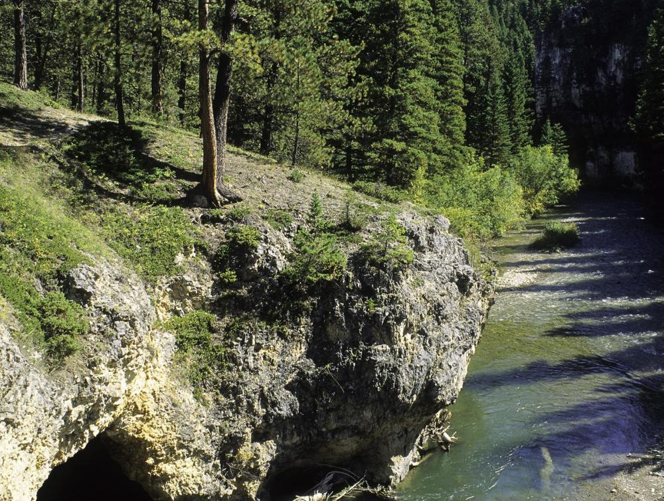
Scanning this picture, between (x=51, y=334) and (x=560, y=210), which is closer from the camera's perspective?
(x=51, y=334)

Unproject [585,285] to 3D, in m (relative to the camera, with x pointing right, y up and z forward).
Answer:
(15.14, -2.06, 31.09)

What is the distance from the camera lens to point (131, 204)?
12.5 meters

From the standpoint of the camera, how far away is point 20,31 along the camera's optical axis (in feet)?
66.6

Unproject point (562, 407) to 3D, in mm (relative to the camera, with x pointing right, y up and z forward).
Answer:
(7882, -5369, 17828)

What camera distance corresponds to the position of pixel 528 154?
54.6 meters

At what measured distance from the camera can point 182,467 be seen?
10328mm

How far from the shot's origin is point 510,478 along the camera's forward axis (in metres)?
14.3

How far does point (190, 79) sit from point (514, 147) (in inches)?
1980

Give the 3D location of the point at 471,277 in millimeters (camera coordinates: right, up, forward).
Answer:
(4260, -813, 15938)

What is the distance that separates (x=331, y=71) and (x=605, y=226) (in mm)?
36380

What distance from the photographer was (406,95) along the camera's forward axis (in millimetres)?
26266

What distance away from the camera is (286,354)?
1195 cm

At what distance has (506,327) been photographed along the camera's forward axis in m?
25.0

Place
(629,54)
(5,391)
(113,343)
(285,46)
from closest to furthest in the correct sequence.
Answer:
(5,391) < (113,343) < (285,46) < (629,54)

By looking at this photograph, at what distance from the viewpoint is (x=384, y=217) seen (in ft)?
49.8

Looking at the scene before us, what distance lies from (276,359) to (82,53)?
67.2 feet

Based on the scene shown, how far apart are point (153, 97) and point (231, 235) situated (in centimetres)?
1014

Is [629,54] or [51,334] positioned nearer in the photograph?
[51,334]

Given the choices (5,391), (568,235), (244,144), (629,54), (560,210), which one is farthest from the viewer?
(629,54)

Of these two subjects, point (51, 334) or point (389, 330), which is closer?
point (51, 334)

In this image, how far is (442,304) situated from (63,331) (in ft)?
31.4

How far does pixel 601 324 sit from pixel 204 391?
68.8ft
